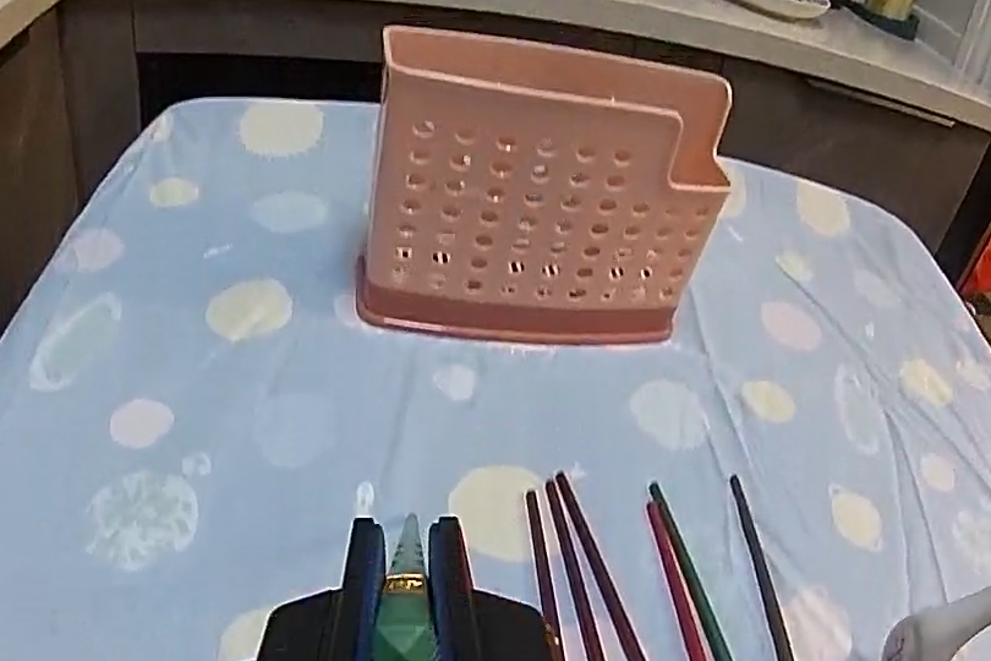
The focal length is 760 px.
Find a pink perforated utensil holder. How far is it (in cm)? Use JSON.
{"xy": [549, 186], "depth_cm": 34.6}
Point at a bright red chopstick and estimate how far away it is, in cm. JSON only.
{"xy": [679, 589], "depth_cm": 30.1}
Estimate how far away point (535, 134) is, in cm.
32.5
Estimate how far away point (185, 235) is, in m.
0.442
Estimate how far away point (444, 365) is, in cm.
38.6
